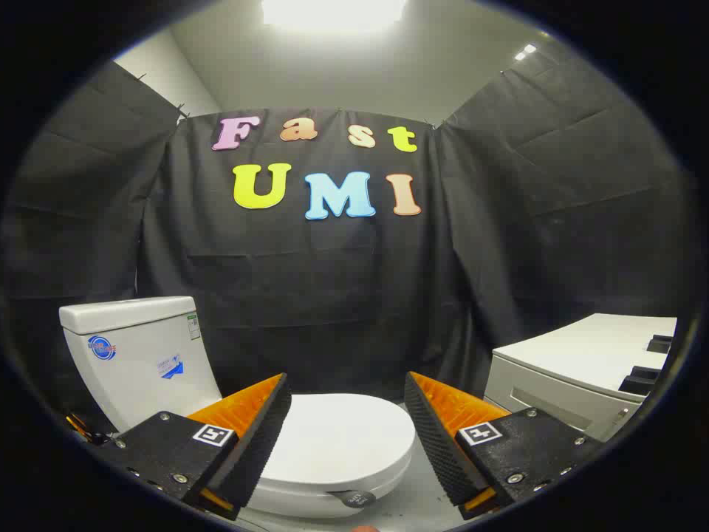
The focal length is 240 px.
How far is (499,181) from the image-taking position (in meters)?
0.986

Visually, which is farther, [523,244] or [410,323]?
[410,323]

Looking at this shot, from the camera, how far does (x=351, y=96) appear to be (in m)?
1.713

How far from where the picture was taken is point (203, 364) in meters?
0.444

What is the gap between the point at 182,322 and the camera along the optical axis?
421 mm

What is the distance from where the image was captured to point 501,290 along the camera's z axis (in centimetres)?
94.5

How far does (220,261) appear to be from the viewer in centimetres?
104.5

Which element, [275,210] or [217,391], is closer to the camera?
[217,391]

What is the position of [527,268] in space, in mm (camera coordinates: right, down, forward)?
(718, 4, 821)

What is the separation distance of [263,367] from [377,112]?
2323mm

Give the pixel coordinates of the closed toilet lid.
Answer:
[339,440]

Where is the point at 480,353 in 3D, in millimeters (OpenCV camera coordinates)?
(600, 470, 970)

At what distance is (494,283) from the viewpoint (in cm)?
98.7

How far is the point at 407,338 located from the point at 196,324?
1060 mm

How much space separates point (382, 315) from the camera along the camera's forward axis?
1233 millimetres

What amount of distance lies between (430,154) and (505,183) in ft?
2.608

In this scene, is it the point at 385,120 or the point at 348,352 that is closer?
the point at 348,352

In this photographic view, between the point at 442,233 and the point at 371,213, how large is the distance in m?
0.440
